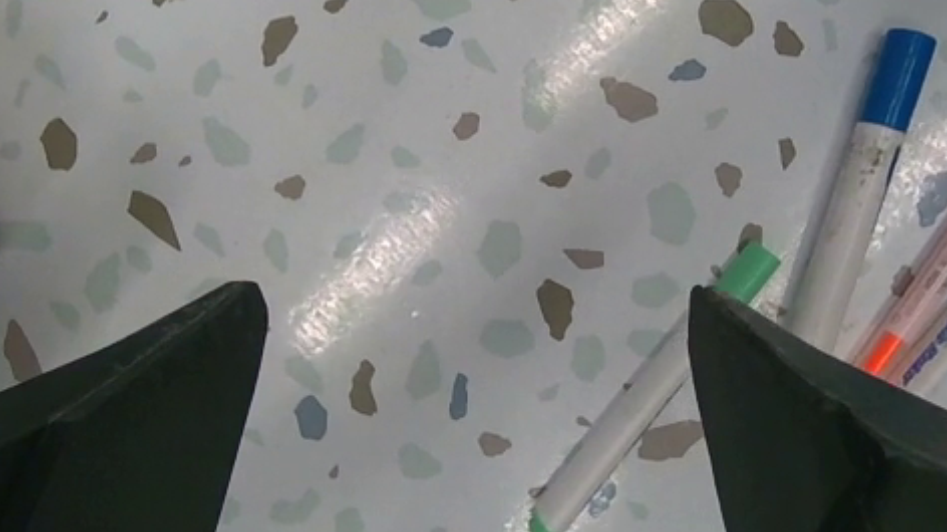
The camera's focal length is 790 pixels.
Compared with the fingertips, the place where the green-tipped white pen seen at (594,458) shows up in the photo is lower.
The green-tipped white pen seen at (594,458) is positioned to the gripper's right.
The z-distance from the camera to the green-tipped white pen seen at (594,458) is 0.264 m.
